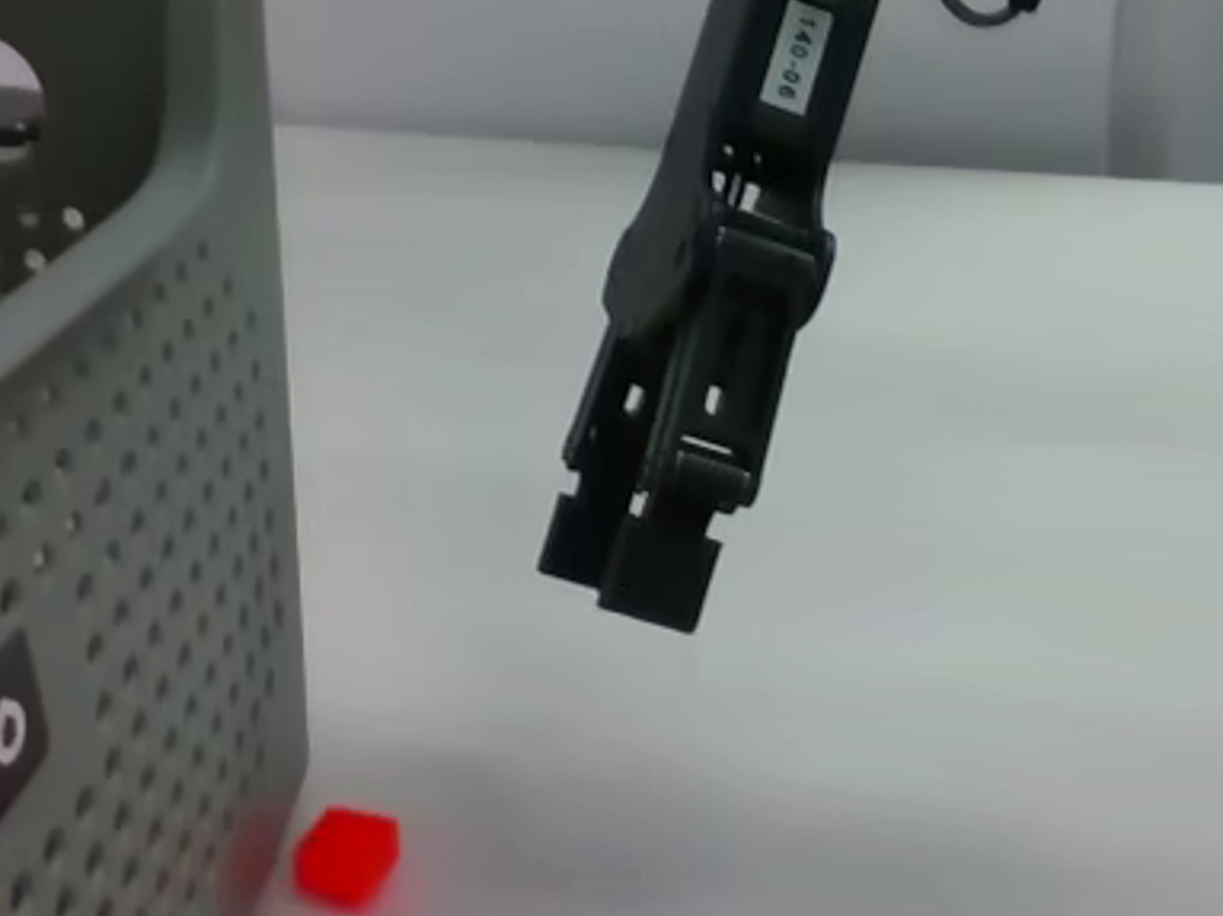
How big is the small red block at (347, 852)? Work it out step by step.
Actual size: about 1.8 cm
Edge pixels: (337, 904), (355, 813)
Size in pixels = sqrt((355 - 337)^2 + (904 - 813)^2) = 93 px
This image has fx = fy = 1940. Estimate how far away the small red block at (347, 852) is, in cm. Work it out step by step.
Distance from the camera = focal length * actual size / size in pixels = 1940 * 1.8 / 93 = 37.5 cm
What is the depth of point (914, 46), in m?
0.85
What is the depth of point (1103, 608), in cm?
49.4
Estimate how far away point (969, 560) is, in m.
0.52
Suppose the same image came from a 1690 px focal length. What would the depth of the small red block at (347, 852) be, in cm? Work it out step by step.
Distance from the camera = focal length * actual size / size in pixels = 1690 * 1.8 / 93 = 32.7 cm
